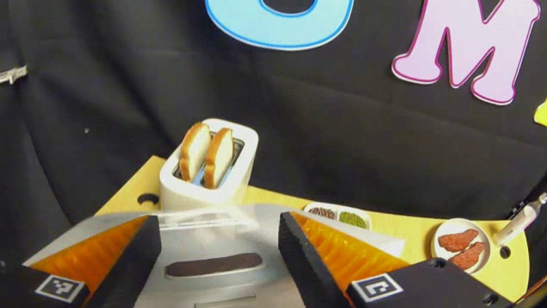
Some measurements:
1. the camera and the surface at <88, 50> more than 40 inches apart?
nope
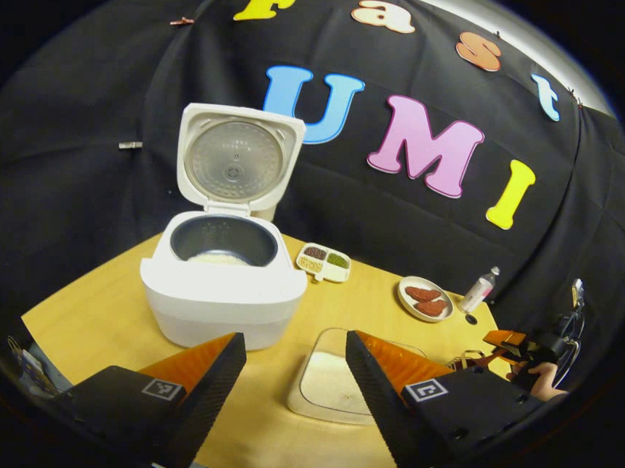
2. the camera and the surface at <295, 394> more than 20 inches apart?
nope
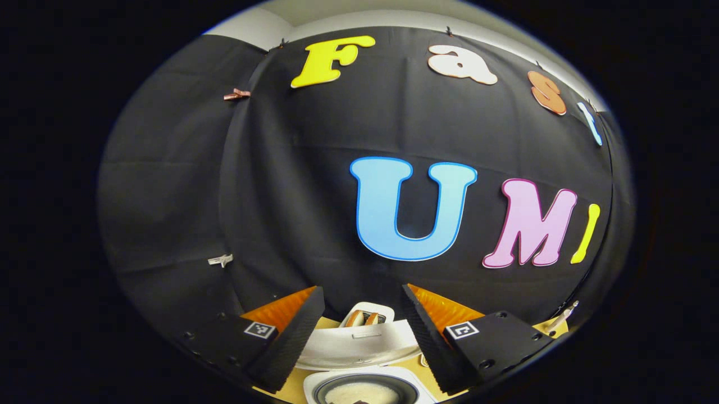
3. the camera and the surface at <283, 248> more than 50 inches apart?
nope
